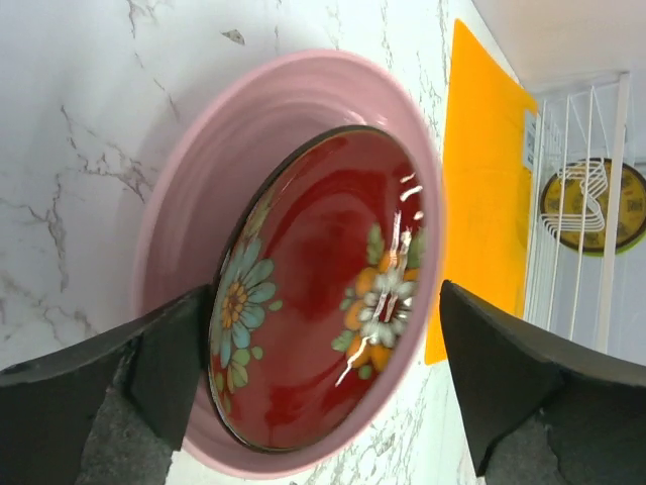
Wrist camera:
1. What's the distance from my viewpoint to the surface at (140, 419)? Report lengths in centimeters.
9.3 centimeters
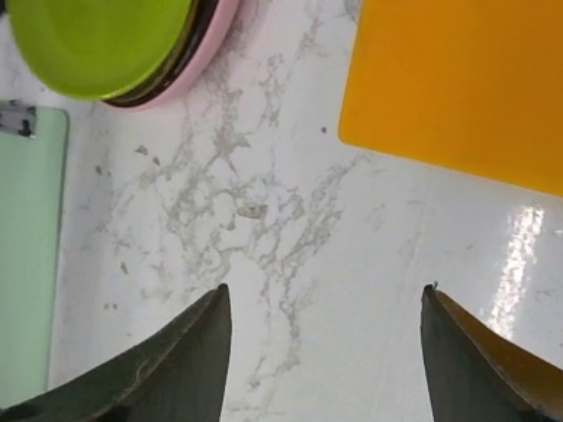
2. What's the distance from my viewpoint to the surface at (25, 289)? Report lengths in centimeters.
55.7 centimeters
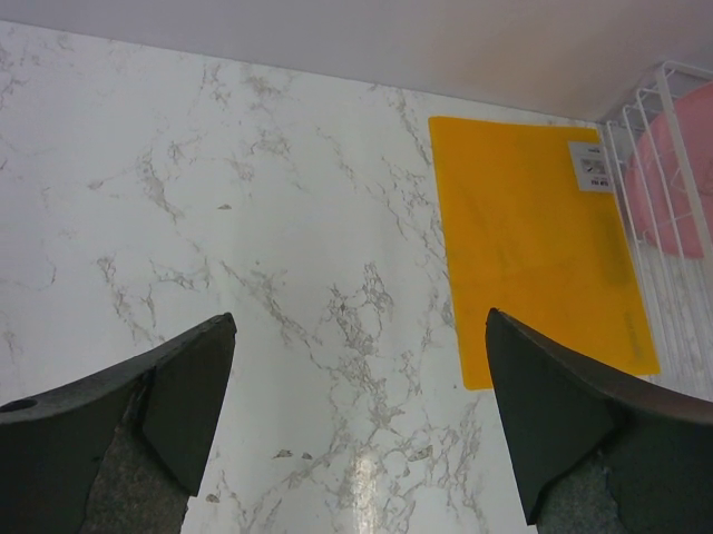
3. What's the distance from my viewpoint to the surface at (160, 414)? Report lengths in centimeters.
9.6 centimeters
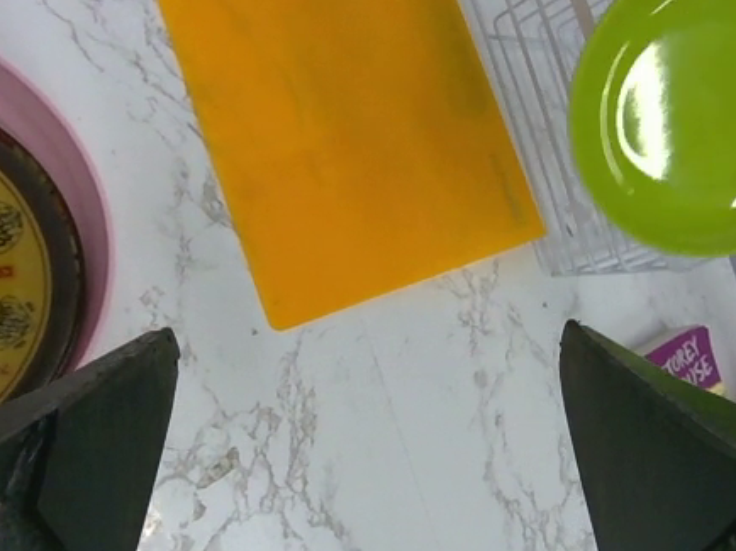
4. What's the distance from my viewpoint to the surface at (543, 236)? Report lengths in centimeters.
52.7 centimeters
